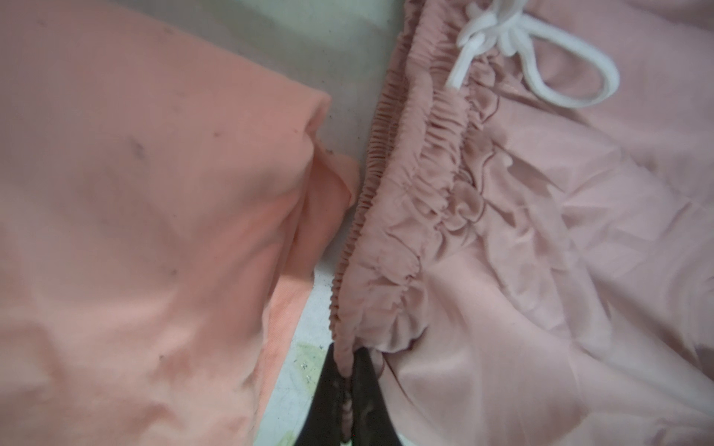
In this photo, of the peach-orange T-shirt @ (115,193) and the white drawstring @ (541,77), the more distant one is the white drawstring.
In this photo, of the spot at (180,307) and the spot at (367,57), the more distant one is the spot at (367,57).
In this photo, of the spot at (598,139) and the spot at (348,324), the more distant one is the spot at (598,139).
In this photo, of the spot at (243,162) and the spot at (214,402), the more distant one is the spot at (214,402).
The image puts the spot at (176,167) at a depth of 8 cm.
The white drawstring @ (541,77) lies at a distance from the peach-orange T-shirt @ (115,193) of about 17 cm.
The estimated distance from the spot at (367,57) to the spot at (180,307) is 14 cm.
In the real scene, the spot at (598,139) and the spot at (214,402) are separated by 20 cm, point to point.
